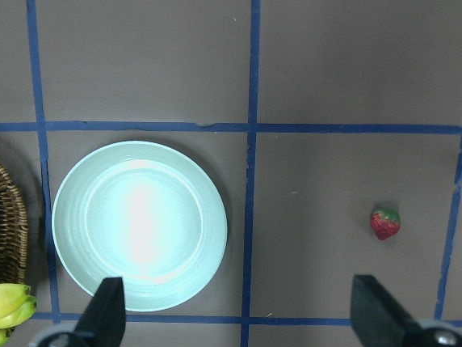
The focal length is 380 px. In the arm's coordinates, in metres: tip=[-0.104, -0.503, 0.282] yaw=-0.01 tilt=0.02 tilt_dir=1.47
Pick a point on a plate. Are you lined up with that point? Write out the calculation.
Plate: pixel (140, 216)
Going straight down, the gripper lands at: (225, 180)
Offset right in the picture ≈ -0.099 m
Offset up in the picture ≈ -0.040 m
Picture right, in the arm's axes = (cos(yaw), sin(yaw)) = (cos(-0.01), sin(-0.01)) = (1.000, -0.010)
Picture up, in the arm's axes = (-sin(yaw), cos(yaw)) = (0.010, 1.000)
Move = offset right * picture right + offset up * picture up = -0.099 * (1.000, -0.010) + (-0.040) * (0.010, 1.000) = (-0.099, -0.039) m
Goal = tip + move = (-0.104, -0.503) + (-0.099, -0.039) = (-0.203, -0.542) m
Length of the move = sqrt((-0.099)^2 + (-0.039)^2) = 0.106 m
Lined up (within 0.02 m)? 0.106 >= 0.02, so no
